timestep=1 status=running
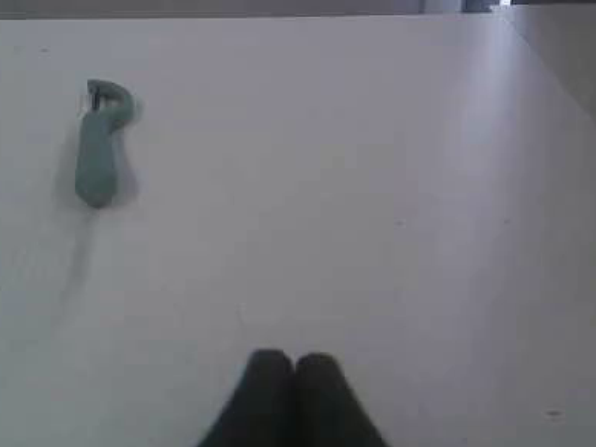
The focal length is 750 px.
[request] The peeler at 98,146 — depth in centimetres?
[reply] Estimated at 48.7 centimeters.
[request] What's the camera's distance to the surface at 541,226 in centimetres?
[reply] Maybe 43.6 centimeters.
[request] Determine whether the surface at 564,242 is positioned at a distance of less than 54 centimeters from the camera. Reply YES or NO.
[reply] YES.
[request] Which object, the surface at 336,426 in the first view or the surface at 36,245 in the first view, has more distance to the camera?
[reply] That's the surface at 36,245 in the first view.
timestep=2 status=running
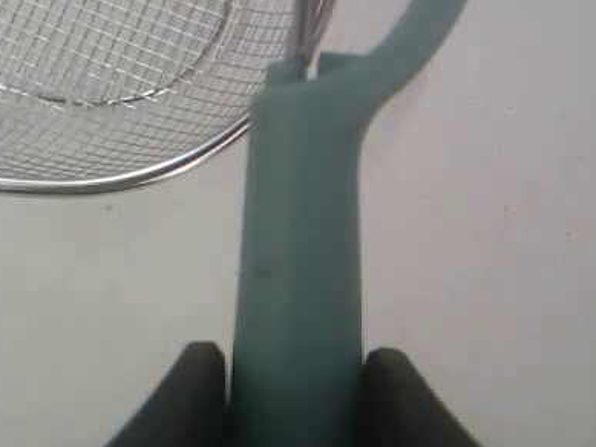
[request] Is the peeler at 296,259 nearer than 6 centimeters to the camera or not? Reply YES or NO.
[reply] NO.
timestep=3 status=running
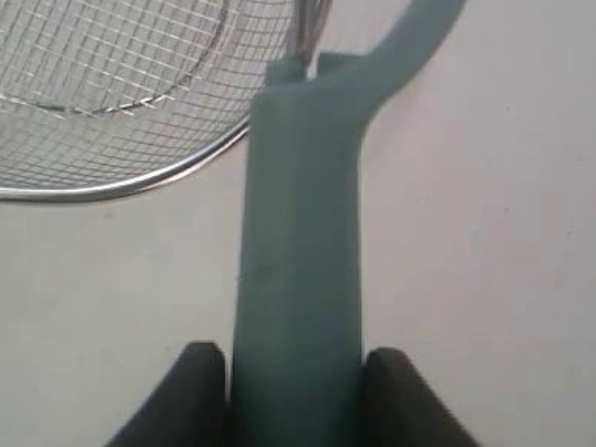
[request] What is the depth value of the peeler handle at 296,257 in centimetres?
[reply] Maybe 11.5 centimeters.
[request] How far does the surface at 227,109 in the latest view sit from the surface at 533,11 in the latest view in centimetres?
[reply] My estimate is 13.6 centimeters.
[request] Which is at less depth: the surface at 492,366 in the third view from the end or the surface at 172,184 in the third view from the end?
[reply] The surface at 492,366 in the third view from the end is closer.
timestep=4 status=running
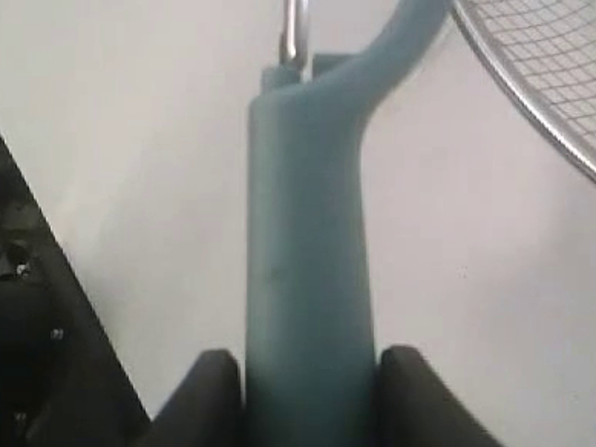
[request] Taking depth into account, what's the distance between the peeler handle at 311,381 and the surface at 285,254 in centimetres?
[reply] Looks like 1.8 centimeters.
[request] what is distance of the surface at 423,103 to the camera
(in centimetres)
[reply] Somewhere near 31.1 centimeters.
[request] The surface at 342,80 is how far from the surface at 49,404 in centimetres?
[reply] Just about 44.4 centimeters.
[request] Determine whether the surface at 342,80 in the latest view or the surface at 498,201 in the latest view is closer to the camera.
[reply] It's the surface at 342,80 in the latest view.
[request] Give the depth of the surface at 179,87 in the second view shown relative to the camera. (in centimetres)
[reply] Approximately 32.6 centimeters.
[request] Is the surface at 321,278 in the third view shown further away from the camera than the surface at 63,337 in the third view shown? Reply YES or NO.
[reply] NO.
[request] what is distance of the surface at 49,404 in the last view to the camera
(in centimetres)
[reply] I'd say 50.1 centimeters.
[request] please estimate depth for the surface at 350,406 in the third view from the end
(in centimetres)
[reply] Estimated at 11.0 centimeters.
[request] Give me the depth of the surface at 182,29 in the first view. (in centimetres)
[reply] Roughly 69.3 centimeters from the viewpoint.
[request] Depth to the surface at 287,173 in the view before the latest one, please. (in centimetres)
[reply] Maybe 11.9 centimeters.
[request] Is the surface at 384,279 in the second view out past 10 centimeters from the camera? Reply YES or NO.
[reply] YES.
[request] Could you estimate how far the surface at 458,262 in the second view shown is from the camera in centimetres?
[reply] Around 31.6 centimeters.
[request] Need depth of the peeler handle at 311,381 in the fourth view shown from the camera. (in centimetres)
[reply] About 10.2 centimeters from the camera.
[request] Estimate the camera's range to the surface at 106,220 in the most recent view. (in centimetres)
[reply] I'd estimate 49.3 centimeters.
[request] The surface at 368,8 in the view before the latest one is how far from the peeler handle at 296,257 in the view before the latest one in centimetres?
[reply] Somewhere around 23.4 centimeters.
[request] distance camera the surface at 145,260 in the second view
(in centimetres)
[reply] Somewhere near 32.3 centimeters.
